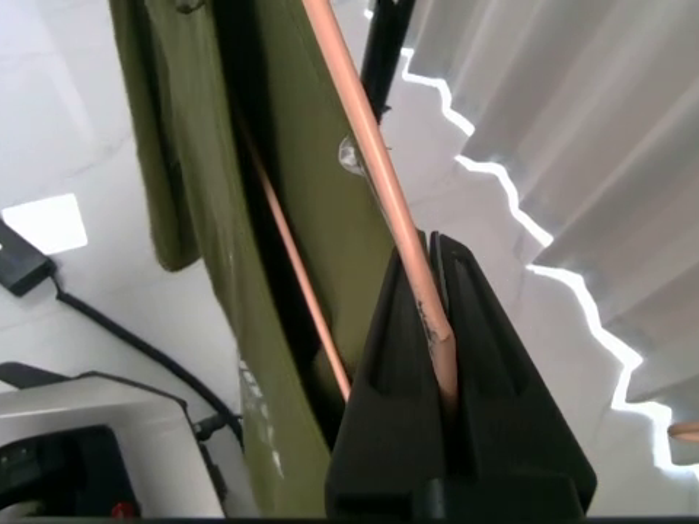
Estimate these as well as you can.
In the comparison between point column 551, row 240 and point column 583, row 21, the closer to the camera is point column 583, row 21.
The distance between the lens and point column 463, row 130 is 151 centimetres.
The depth of point column 462, row 213 is 136 centimetres.
When point column 644, row 501 and point column 506, row 227 are compared by camera distance, the farther is point column 506, row 227.
Taking depth into account, point column 583, row 21 and point column 551, row 240 are 56 centimetres apart.
Point column 165, row 350 lies at roughly 107 centimetres from the camera.
